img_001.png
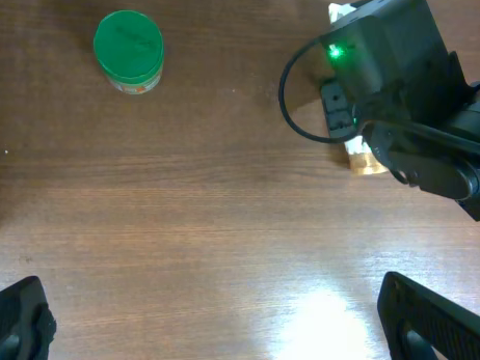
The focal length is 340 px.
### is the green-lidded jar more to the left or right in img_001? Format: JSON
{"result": "left"}

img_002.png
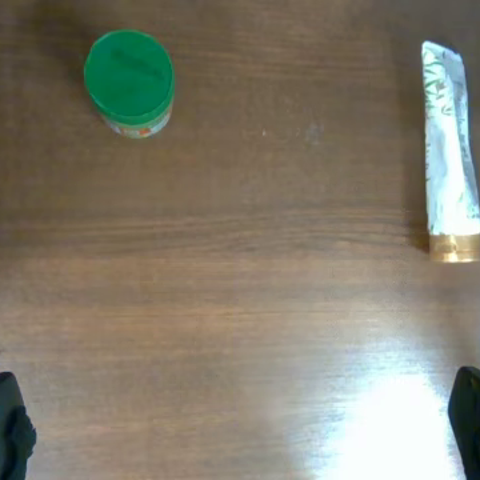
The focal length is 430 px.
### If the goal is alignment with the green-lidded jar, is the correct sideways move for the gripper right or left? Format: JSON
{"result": "left"}

